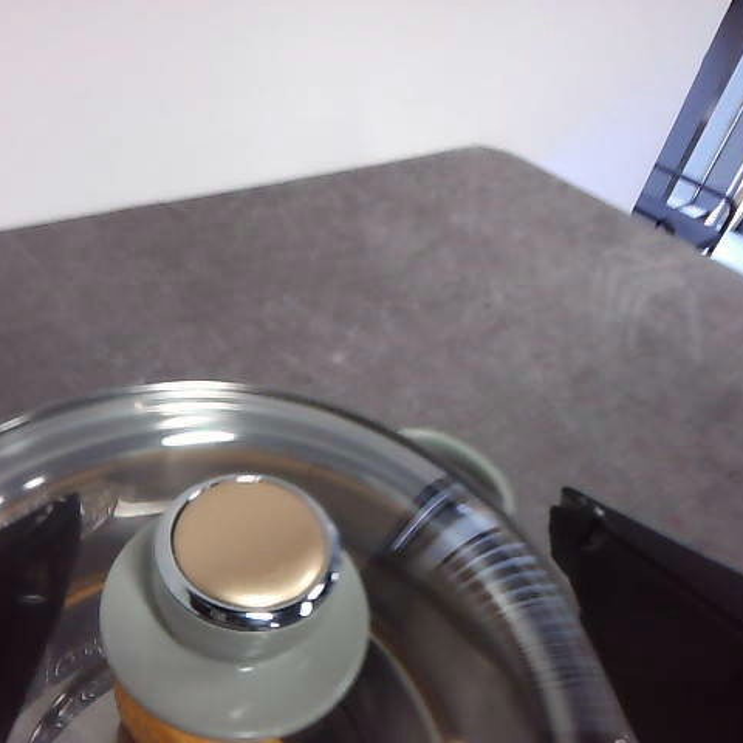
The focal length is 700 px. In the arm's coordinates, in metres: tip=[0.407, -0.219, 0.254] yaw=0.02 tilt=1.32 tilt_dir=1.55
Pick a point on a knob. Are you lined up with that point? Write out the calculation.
Knob: at (236, 607)
Going straight down, the gripper lands at: (277, 705)
Gap right in the image ~ -0.013 m
Gap up in the image ~ 0.011 m
Image right, in the arm's axes = (cos(yaw), sin(yaw)) = (cos(0.02), sin(0.02)) = (1.000, 0.020)
Image up, in the arm's axes = (-sin(yaw), cos(yaw)) = (-0.020, 1.000)
Move = gap right * image right + gap up * image up = -0.013 * (1.000, 0.020) + 0.011 * (-0.020, 1.000) = (-0.013, 0.011) m
Target = tip + move = (0.407, -0.219) + (-0.013, 0.011) = (0.394, -0.208) m
Distance to move = sqrt((-0.013)**2 + 0.011**2) = 0.017 m
Lined up (within 0.02 m)? 0.017 < 0.02, so yes
